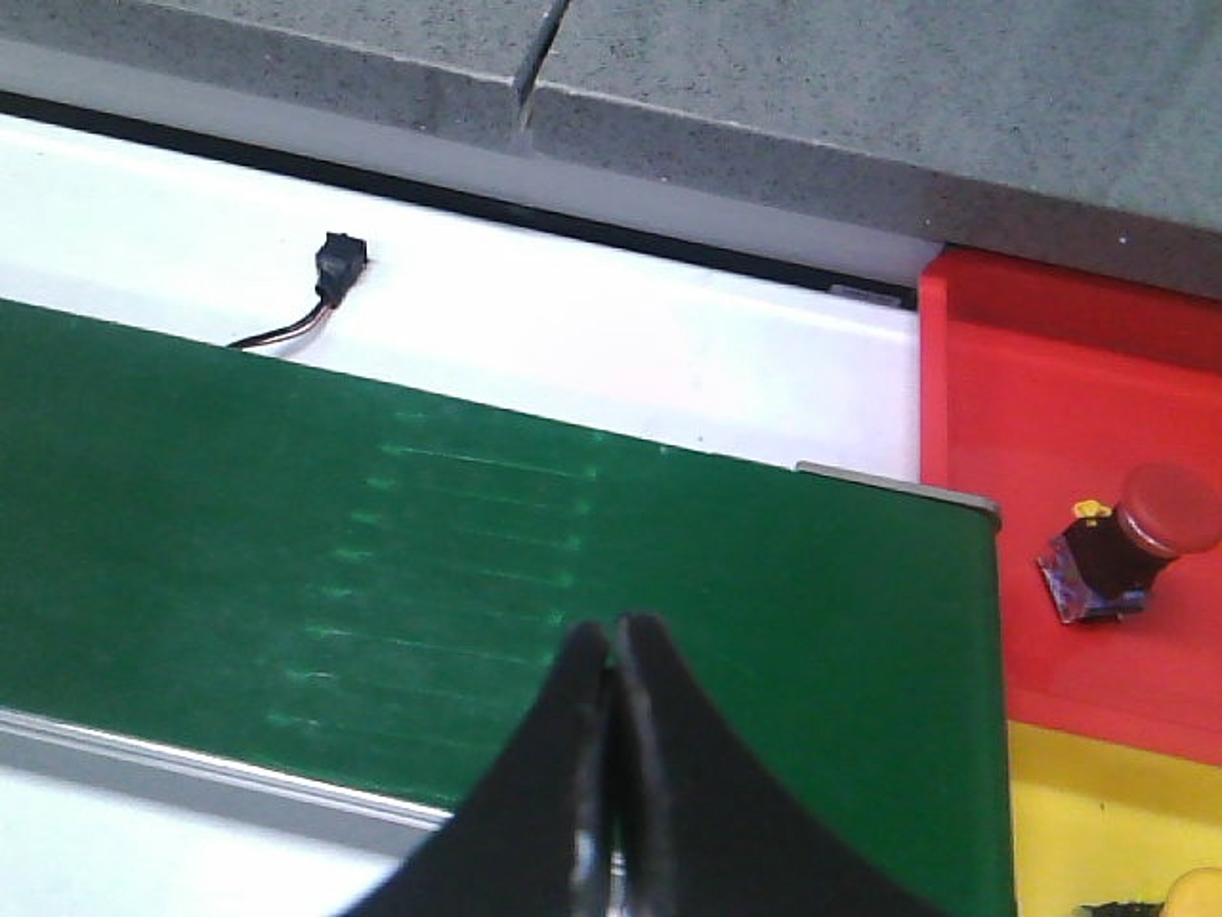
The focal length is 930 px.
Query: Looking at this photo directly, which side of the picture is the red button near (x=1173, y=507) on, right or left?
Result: right
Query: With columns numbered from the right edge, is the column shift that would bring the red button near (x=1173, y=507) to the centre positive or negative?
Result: positive
